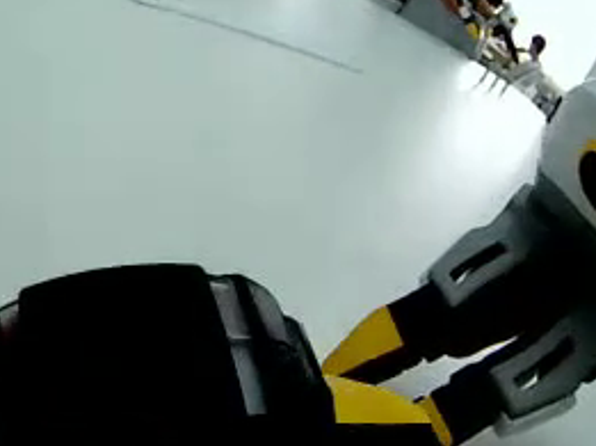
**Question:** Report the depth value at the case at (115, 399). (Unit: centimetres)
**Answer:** It's roughly 7.5 cm from the lens.

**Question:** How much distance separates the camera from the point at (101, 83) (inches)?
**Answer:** About 11.0 in from the camera.

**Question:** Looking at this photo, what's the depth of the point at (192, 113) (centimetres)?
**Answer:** 31.2 cm, roughly.

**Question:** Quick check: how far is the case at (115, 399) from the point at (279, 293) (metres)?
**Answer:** roughly 0.164 m

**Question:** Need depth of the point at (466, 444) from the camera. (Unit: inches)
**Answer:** Looks like 9.2 in.

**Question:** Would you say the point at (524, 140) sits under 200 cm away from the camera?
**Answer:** Yep

